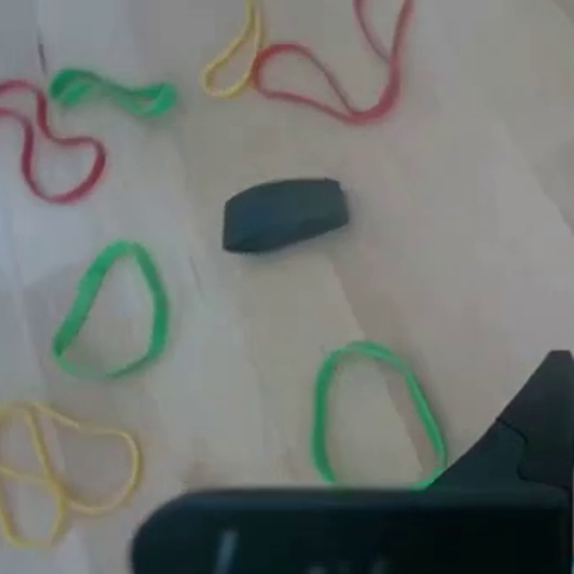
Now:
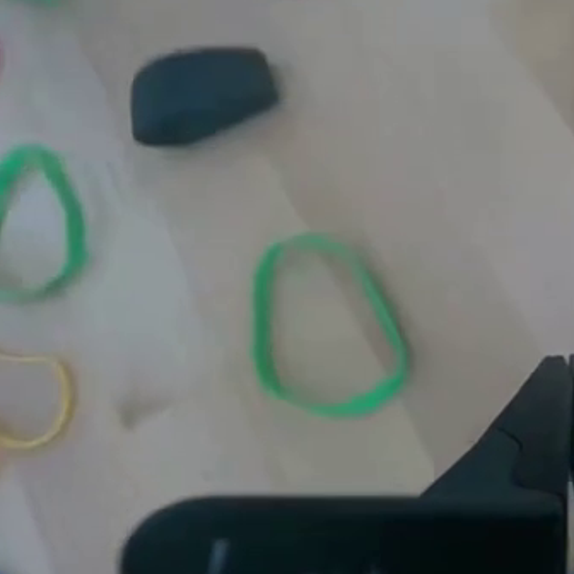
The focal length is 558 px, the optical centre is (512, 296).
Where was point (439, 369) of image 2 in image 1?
hidden
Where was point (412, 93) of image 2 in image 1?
[464, 228]
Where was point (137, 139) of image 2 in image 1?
[225, 247]
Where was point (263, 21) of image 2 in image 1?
[340, 154]
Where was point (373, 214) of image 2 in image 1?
[424, 329]
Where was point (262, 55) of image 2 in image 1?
[338, 184]
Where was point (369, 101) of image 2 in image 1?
[427, 232]
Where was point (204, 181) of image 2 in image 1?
[276, 286]
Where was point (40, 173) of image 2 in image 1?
[133, 267]
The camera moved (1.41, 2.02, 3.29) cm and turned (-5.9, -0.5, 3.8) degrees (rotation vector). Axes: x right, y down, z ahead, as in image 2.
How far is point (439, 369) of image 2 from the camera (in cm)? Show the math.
In image 1: hidden, so can't triangulate
Estimated depth: about 17.4 cm
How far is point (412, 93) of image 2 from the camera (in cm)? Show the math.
In image 1: (464, 228)
Lens distortion: small
Without the rotation = (464, 228) rotated by (5.9, 0.5, -3.8) degrees = (462, 172)
Shift in y = 172 - 93 = 79 px
Pixels from centre = 172 - 296 = -124 px
Depth = (focal length * move down - pixels from centre * move ahead) / shift = (558 * 2.02 - (-124) * 3.29) / 79 = (1127.16 - (-407.96)) / 79 = 1535.12 / 79 = 19.4 cm
